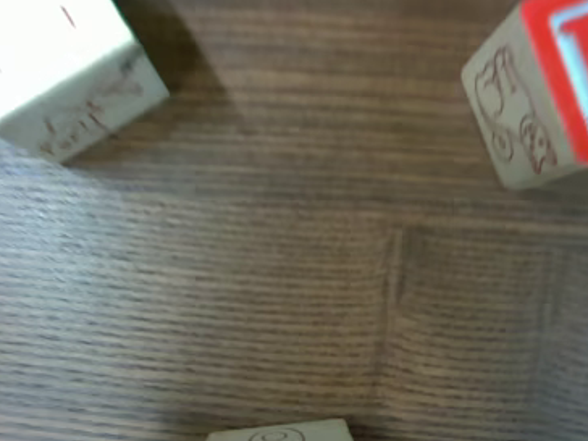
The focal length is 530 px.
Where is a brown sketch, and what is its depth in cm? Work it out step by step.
Location: (504, 105)
Edges: (486, 64), (535, 172)
Apparent span = √((535 − 486)² + (172 − 64)²) = 119 px
Actual span ≈ 2.4 cm
Depth = focal length × actual span ÷ apparent span = 530 × 2.4 ÷ 119 = 10.7 cm
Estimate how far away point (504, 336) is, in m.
0.12
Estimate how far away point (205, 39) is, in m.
0.12
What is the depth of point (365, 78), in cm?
12.0
